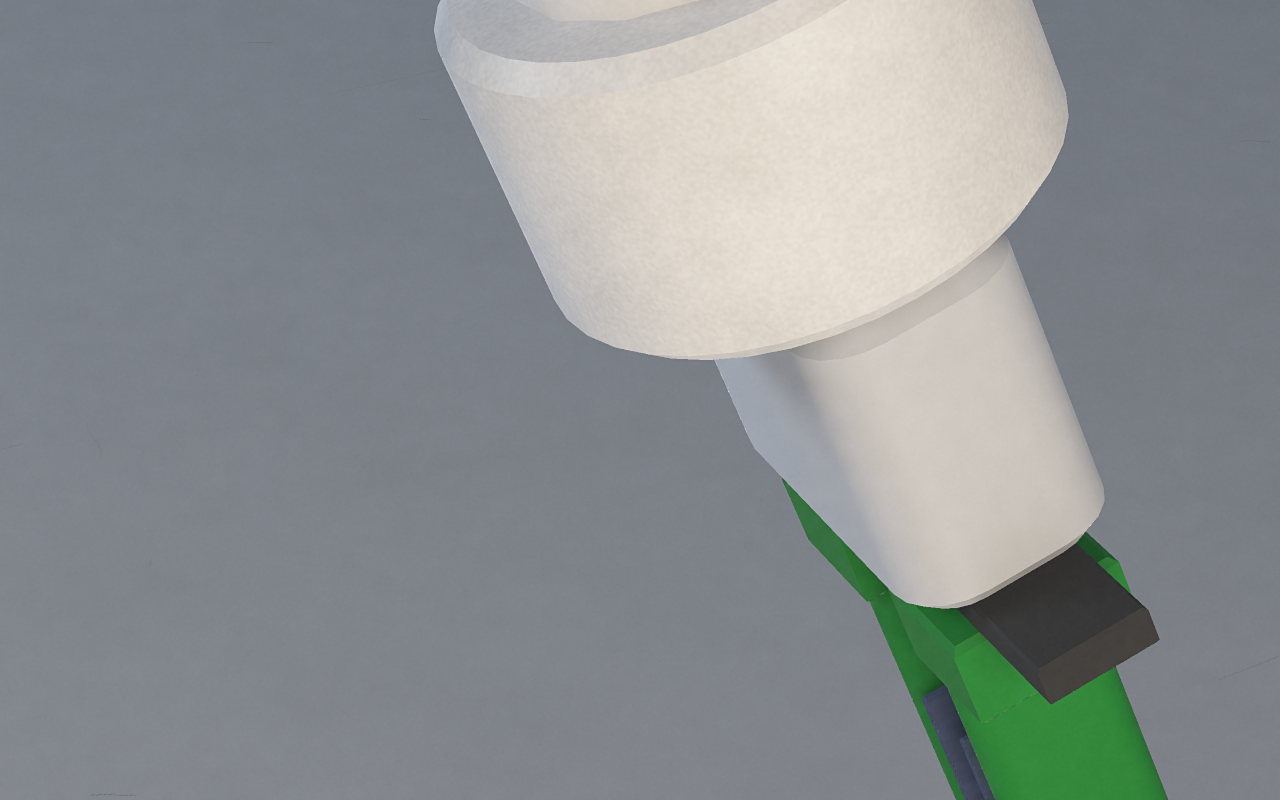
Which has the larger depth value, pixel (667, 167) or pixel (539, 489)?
pixel (539, 489)
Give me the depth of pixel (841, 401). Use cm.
46.7
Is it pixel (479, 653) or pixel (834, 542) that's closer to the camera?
pixel (834, 542)
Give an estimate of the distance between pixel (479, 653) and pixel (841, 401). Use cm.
74.5
